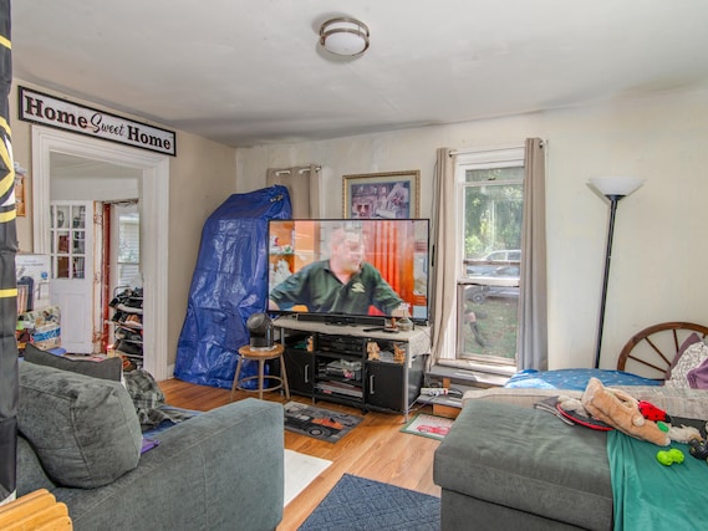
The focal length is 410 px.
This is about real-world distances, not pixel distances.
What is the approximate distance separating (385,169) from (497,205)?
42.6 inches

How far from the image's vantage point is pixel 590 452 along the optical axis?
1619 mm

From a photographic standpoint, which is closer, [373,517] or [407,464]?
[373,517]

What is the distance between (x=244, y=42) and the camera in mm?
2258

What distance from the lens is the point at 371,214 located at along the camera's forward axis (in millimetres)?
3883

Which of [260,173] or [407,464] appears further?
[260,173]

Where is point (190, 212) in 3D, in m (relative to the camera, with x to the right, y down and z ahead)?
(-1.64, -0.54, 4.22)

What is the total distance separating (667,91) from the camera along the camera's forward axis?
8.90ft

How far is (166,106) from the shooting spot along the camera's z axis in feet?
10.9

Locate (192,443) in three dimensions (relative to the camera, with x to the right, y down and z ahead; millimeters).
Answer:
(-539, 596, 1397)

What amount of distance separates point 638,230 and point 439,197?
1488 mm

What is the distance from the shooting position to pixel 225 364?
3.88 meters

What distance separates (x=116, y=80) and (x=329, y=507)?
2972 mm

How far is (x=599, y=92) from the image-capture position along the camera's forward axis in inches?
109

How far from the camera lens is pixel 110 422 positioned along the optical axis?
1159 millimetres

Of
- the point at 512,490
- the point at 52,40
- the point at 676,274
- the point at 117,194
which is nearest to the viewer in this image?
the point at 512,490

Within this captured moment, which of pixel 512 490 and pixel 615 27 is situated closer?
pixel 512 490

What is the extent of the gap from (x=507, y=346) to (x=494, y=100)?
6.50 ft

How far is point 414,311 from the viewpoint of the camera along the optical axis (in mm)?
3373

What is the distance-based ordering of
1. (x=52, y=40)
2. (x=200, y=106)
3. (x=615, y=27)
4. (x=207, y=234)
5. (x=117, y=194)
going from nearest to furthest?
(x=615, y=27) < (x=52, y=40) < (x=200, y=106) < (x=207, y=234) < (x=117, y=194)

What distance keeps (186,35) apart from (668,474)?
2.95 m

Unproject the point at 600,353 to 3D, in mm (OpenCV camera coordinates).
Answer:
(1823, 653, 2946)

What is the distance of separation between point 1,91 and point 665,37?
2698mm
